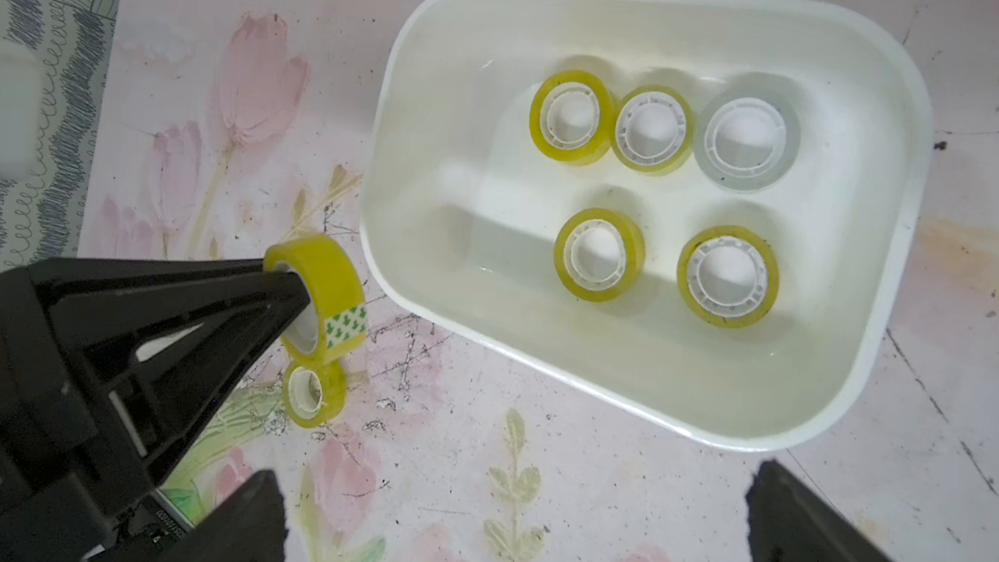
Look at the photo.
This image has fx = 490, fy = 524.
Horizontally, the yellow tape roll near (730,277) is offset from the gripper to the right.
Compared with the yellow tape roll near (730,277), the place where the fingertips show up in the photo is lower.
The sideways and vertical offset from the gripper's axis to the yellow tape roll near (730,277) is 11 centimeters right and 5 centimeters down.
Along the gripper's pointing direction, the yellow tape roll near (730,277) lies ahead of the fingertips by 15 centimeters.
